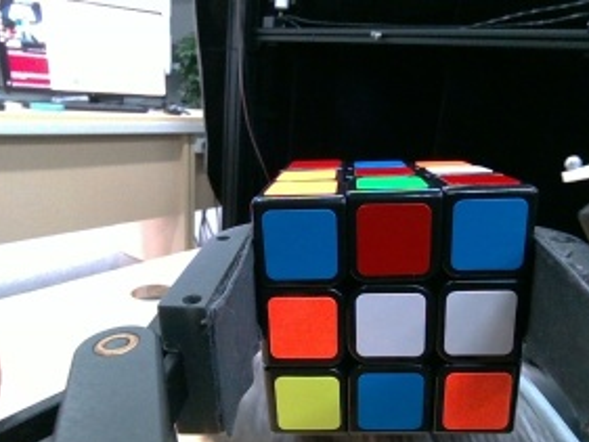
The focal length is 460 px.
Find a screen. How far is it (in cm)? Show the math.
Location: (78, 49)
Endpoints: (1, 48), (168, 48)
Span in pixels = 168 - 1 = 167 px
Real span: about 66.2 cm
Depth = focal length * real span / span in pixels = 460 * 66.2 / 167 = 182.3 cm
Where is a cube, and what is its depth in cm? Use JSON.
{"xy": [388, 300], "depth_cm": 9.8}
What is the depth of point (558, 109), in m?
1.118
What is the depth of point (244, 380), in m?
0.088
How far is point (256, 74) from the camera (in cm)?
152.1
